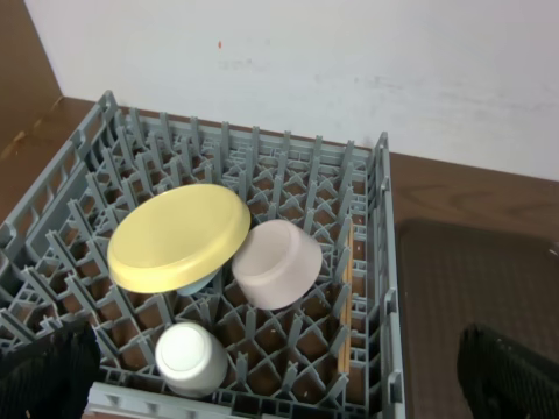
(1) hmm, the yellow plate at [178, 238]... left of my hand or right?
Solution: Left.
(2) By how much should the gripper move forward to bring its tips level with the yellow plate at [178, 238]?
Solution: Around 308 millimeters.
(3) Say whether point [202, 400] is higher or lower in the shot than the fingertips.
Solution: Lower.
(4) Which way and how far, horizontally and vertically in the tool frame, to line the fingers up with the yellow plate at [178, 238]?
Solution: 109 millimeters to the left, then 149 millimeters down.
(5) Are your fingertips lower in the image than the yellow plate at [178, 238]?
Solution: Yes.
